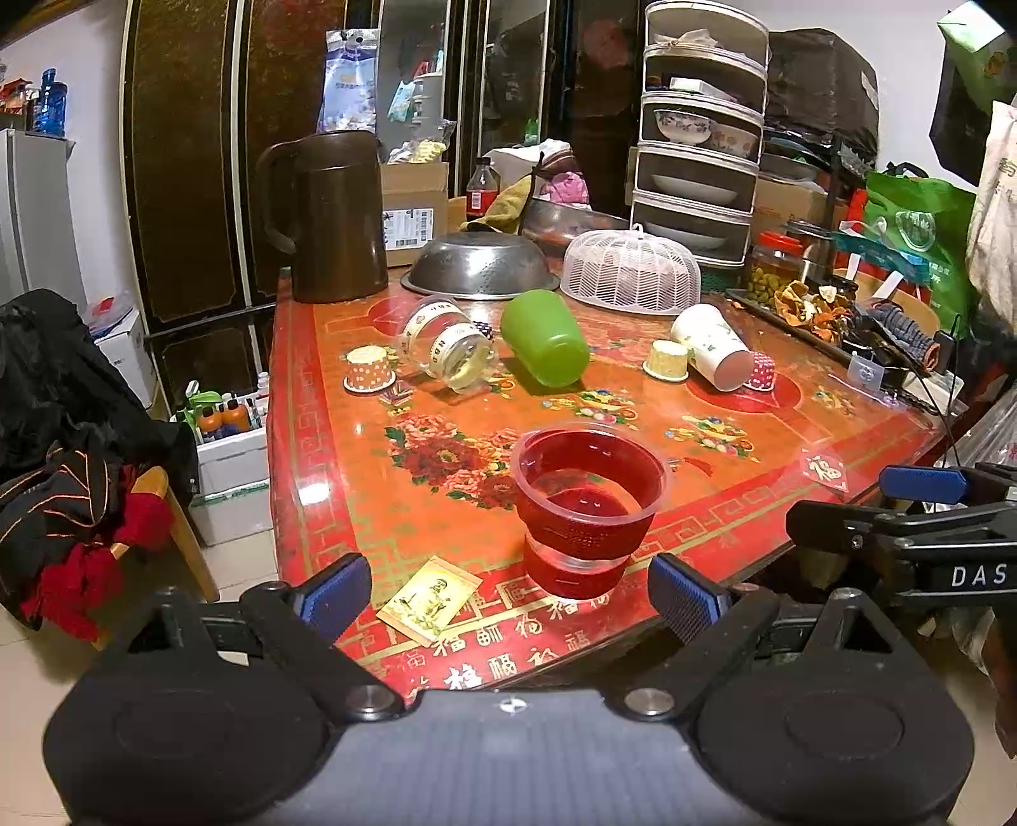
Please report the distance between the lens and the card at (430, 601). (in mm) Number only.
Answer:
244
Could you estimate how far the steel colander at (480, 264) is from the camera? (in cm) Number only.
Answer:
66.3
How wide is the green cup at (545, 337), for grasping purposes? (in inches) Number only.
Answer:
2.6
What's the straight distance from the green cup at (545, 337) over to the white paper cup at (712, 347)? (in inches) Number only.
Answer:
6.9
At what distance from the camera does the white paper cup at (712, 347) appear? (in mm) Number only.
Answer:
436
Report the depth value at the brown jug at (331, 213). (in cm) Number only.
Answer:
58.7
